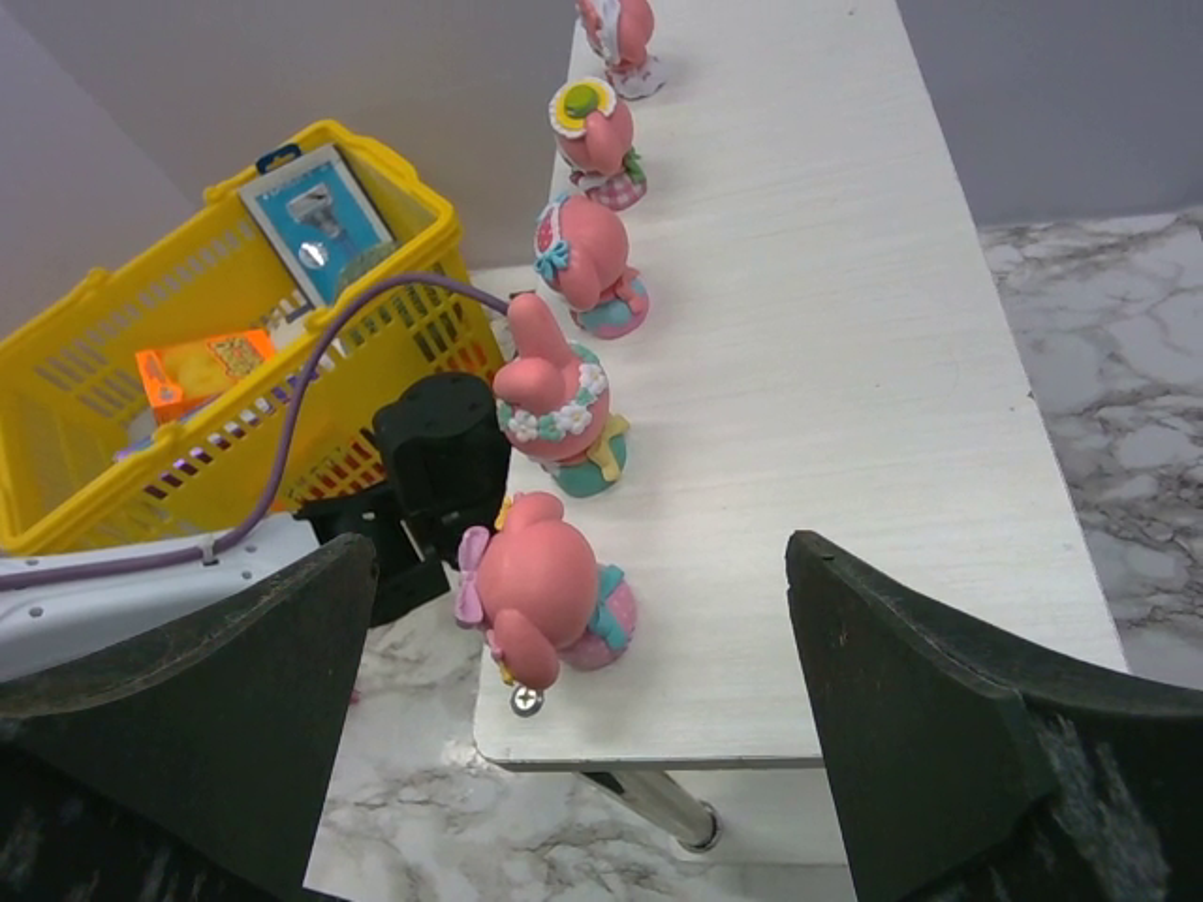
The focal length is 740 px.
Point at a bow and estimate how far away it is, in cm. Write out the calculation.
Position in the image: (470, 611)
Endpoints: (468, 627), (475, 527)
Apparent size = √((475 - 468)² + (627 - 527)²) = 100 px
Actual size ≈ 3.0 cm
Distance from the camera = focal length · actual size / apparent size = 740 · 3.0 / 100 = 22.2 cm
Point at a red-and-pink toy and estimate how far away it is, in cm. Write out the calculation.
Position in the image: (549, 606)
Endpoints: (486, 639), (592, 554)
Apparent size = √((592 - 486)² + (639 - 554)²) = 136 px
Actual size ≈ 3.9 cm
Distance from the camera = focal length · actual size / apparent size = 740 · 3.9 / 136 = 21.2 cm
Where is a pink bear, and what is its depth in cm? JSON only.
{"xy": [621, 27], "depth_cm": 39.6}
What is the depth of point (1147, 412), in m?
0.599
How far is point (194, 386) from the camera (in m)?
0.767
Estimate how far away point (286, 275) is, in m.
0.859
